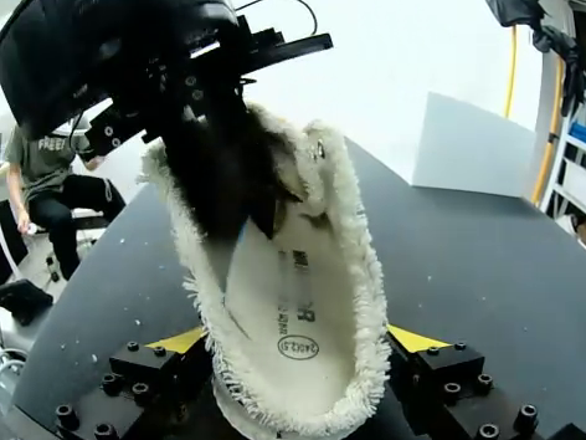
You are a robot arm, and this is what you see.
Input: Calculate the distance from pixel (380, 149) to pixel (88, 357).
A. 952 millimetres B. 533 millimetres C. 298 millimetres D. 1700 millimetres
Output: D. 1700 millimetres
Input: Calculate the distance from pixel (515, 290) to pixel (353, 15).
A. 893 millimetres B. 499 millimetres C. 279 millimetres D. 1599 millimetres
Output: D. 1599 millimetres
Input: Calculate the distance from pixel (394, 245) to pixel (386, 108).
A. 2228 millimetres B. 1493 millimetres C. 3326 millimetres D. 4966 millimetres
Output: B. 1493 millimetres
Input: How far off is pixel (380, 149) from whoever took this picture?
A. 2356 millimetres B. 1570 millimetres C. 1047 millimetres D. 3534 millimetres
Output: B. 1570 millimetres
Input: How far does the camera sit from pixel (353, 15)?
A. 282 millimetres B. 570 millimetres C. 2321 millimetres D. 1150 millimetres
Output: D. 1150 millimetres
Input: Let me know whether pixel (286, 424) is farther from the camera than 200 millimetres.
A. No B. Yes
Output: A. No
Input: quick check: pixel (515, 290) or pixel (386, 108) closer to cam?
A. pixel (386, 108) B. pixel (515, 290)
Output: B. pixel (515, 290)
